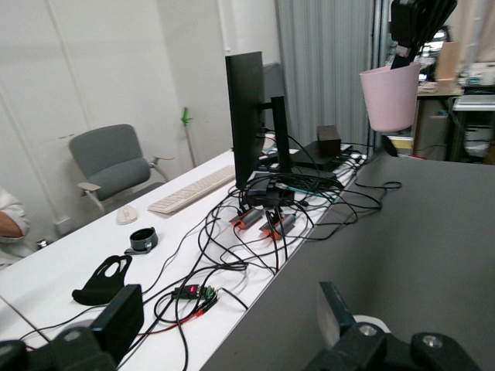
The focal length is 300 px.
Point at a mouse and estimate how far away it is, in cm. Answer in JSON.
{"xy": [128, 216], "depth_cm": 101.5}
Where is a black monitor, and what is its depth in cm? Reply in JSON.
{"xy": [246, 116], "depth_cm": 79.5}
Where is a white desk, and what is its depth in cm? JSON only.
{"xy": [90, 269], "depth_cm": 78.6}
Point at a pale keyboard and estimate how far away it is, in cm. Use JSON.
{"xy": [189, 190], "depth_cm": 113.0}
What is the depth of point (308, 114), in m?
2.586
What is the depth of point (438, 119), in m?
2.594
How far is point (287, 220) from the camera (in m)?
0.846
